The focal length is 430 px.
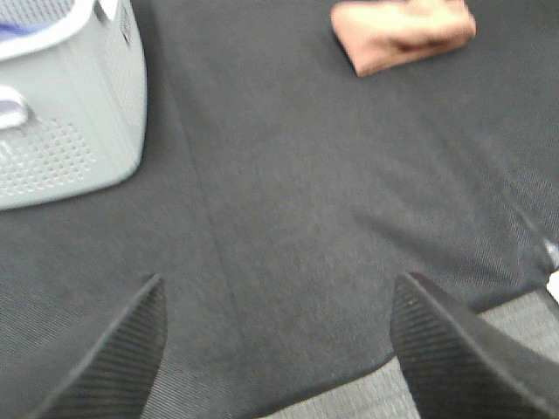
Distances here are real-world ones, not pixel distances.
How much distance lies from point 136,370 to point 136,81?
1.449 feet

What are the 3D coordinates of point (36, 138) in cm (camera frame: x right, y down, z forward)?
(-21.4, -4.6, 38.5)

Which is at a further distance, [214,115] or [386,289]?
[214,115]

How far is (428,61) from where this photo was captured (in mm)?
588

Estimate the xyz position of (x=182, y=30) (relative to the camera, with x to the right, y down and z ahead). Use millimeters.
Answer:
(-143, -241, 654)

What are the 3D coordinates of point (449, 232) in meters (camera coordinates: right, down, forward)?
(0.166, 0.041, 0.419)

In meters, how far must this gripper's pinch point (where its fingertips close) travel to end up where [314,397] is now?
0.253

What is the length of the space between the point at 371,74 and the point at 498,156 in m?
0.193

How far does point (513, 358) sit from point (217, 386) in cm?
30.5

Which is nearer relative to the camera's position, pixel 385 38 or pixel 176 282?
pixel 176 282

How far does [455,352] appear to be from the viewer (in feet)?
0.278

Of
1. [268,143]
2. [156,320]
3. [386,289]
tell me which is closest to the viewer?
[156,320]

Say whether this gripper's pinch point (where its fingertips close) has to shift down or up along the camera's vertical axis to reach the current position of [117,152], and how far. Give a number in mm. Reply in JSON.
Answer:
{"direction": "up", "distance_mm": 70}

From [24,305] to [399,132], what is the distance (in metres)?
0.425

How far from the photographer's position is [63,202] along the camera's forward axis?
18.22 inches

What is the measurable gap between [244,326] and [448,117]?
0.344 m

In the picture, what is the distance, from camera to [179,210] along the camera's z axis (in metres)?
0.449

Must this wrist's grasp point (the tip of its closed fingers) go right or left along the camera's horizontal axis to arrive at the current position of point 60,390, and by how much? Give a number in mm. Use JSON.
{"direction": "left", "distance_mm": 33}

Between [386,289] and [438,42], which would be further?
[438,42]

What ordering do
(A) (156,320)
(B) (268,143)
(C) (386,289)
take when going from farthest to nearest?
(B) (268,143) > (C) (386,289) > (A) (156,320)

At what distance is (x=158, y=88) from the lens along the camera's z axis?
571 mm

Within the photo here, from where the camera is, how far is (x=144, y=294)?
0.102m

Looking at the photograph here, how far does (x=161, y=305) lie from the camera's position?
0.378 ft

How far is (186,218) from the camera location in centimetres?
44.2

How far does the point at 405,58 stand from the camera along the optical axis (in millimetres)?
585

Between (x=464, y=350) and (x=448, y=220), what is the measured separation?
0.371 m

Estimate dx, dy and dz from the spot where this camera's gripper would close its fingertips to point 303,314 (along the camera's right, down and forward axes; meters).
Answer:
(0.022, 0.076, 0.253)
